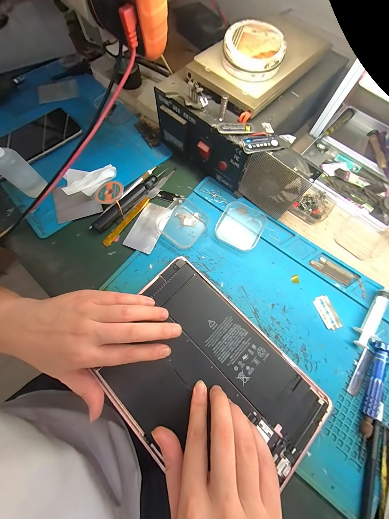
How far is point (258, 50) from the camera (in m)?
0.210
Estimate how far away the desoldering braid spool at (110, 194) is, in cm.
28.0
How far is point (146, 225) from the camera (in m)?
0.274
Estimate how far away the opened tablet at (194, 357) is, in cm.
21.4
